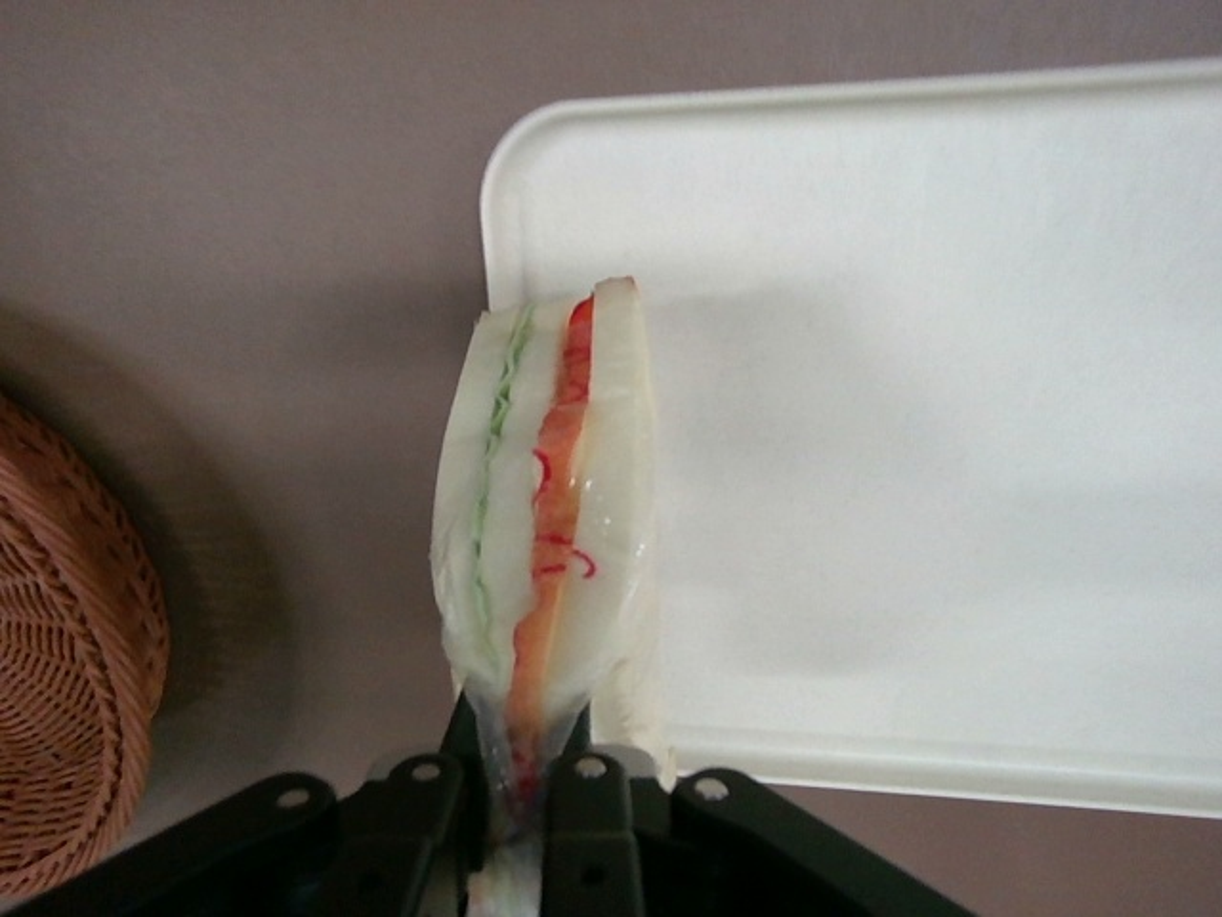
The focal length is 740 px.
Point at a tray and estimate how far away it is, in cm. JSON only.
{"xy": [915, 381], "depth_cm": 26.3}
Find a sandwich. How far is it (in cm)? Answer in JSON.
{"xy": [545, 526], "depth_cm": 14.8}
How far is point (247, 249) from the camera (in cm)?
29.0
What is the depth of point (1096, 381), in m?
0.253
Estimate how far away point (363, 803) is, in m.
0.110
